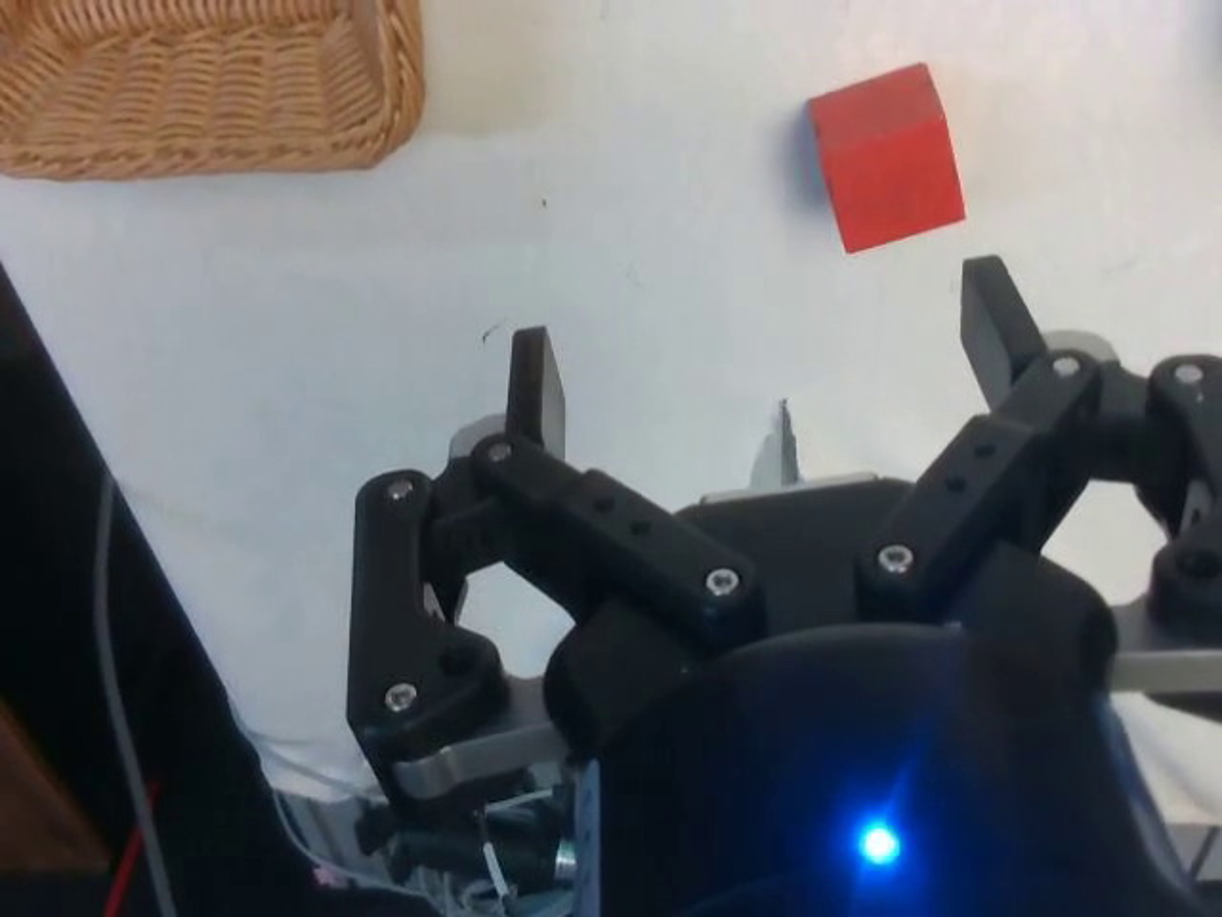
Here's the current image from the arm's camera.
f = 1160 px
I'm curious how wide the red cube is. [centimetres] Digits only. 4.8
